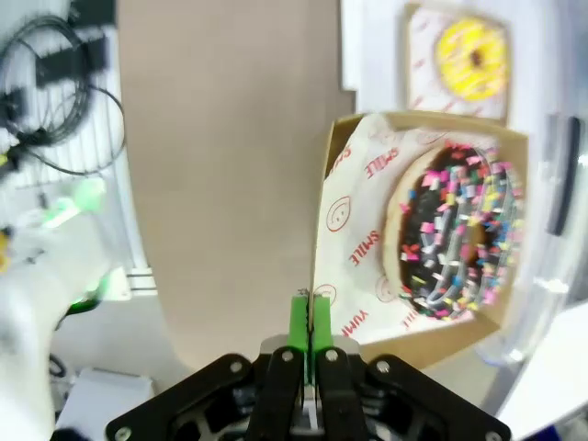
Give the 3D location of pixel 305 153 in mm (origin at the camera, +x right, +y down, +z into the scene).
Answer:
(12, -83, 365)

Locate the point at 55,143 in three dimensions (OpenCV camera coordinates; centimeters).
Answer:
(-40.6, -14.4, 45.3)

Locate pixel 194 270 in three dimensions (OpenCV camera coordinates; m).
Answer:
(-0.129, 0.054, 0.414)

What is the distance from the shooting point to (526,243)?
42.5cm

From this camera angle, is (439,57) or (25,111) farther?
(25,111)

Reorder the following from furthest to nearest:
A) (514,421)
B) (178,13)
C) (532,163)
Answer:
(514,421) → (532,163) → (178,13)

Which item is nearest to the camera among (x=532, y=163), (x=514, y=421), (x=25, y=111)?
(x=532, y=163)

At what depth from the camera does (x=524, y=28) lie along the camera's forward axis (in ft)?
0.98

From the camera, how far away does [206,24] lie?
0.30m

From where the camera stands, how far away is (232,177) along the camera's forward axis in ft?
1.21

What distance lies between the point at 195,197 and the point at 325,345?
11.77 inches

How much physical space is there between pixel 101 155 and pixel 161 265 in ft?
0.77

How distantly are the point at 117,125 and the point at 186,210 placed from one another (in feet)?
0.74

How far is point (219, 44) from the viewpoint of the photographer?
310mm

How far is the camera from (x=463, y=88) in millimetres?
313

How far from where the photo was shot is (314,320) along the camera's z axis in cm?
13.2

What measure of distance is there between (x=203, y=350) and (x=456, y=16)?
0.55 meters

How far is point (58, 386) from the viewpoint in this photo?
1.64 meters

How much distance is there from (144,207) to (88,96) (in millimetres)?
241

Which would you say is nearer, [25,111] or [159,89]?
[159,89]

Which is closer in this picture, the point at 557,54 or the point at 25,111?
the point at 557,54

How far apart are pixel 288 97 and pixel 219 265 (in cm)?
21.9

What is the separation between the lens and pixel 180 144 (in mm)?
350
